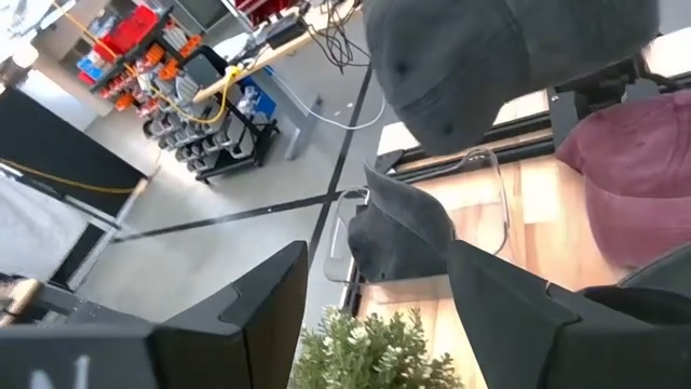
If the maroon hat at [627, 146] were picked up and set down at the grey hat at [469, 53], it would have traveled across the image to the left.
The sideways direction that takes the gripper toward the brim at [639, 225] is right.
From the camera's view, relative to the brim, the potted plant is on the left.
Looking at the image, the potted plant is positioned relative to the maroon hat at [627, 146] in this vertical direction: down.
